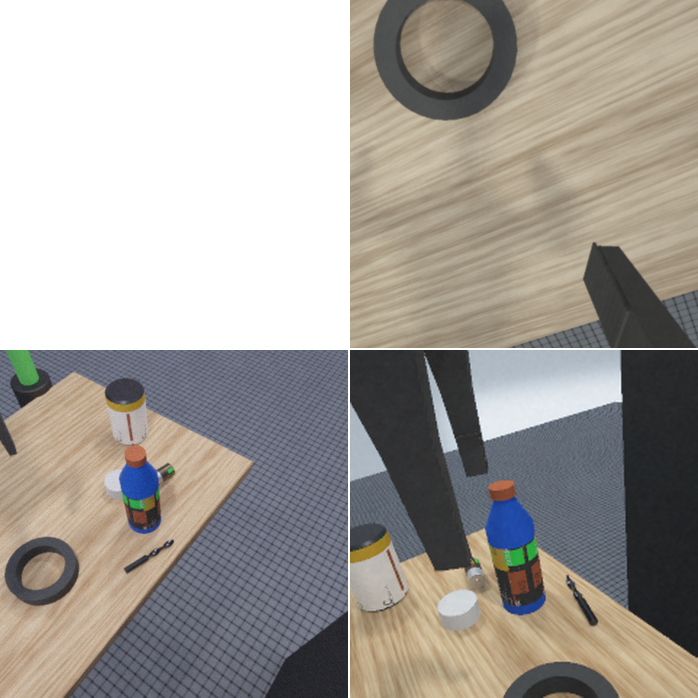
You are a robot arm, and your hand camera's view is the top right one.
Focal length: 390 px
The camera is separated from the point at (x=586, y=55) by 13.3in.
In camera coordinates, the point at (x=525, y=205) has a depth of 15.5in.
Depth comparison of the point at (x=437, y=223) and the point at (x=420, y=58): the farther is the point at (x=437, y=223).
